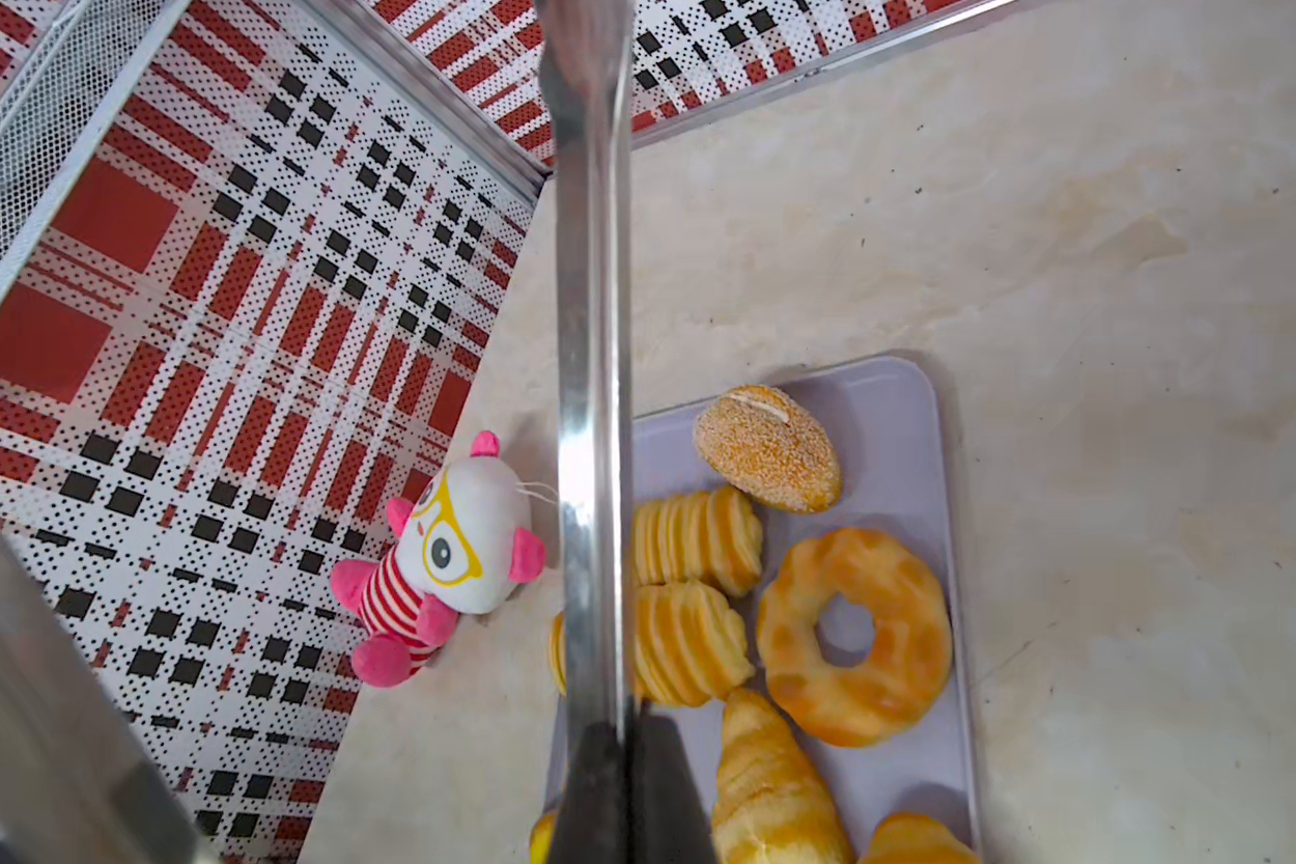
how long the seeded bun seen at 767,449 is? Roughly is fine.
Roughly 9cm at its longest.
